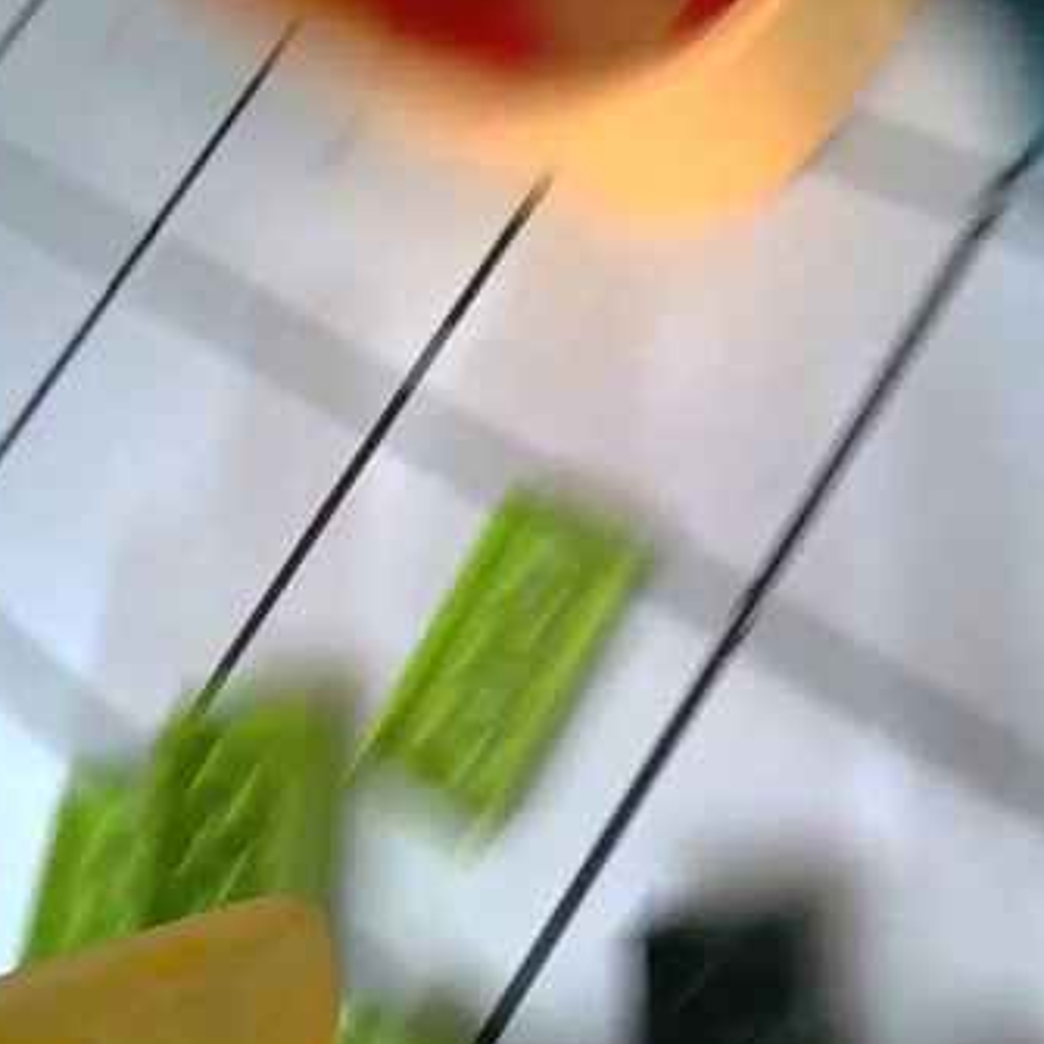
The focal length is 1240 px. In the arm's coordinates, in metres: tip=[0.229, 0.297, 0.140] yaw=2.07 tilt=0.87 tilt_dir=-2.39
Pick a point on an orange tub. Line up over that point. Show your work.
Orange tub: at (680, 132)
Spot straight below the gripper: (953, 961)
Error right in the image ≈ -0.031 m
Error up in the image ≈ 0.143 m
Image right, in the arm's axes = (cos(yaw), sin(yaw)) = (cos(2.07), sin(2.07)) = (-0.479, 0.878)
Image up, in the arm's axes = (-sin(yaw), cos(yaw)) = (-0.878, -0.479)
Move = error right × image right + error up × image up = -0.031 × (-0.479, 0.878) + 0.143 × (-0.878, -0.479) = (-0.111, -0.096) m
New position = tip + move = (0.229, 0.297) + (-0.111, -0.096) = (0.118, 0.201) m
Length of the move = √((-0.111)² + (-0.096)²) = 0.147 m
Lined up to begin with (within 0.02 m)? 0.147 ≥ 0.02, so no
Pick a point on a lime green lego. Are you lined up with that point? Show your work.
Lime green lego: at (500, 668)
Spot straight below the gripper: (953, 961)
Error right in the image ≈ -0.081 m
Error up in the image ≈ 0.056 m
Image right, in the arm's axes = (cos(yaw), sin(yaw)) = (cos(2.07), sin(2.07)) = (-0.479, 0.878)
Image up, in the arm's axes = (-sin(yaw), cos(yaw)) = (-0.878, -0.479)
Move = error right × image right + error up × image up = -0.081 × (-0.479, 0.878) + 0.056 × (-0.878, -0.479) = (-0.010, -0.098) m
New position = tip + move = (0.229, 0.297) + (-0.010, -0.098) = (0.219, 0.199) m
Length of the move = √((-0.010)² + (-0.098)²) = 0.099 m
Lined up (within 0.02 m)? 0.099 ≥ 0.02, so no
